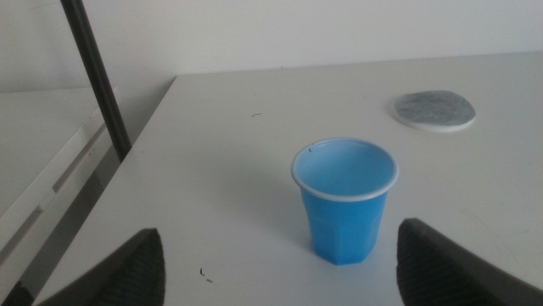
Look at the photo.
- Estimate the physical length of the cup from the picture.
A: 9 cm B: 5 cm
- A
- At what distance from the camera does the cup appear?
A: 53 cm B: 30 cm
- B
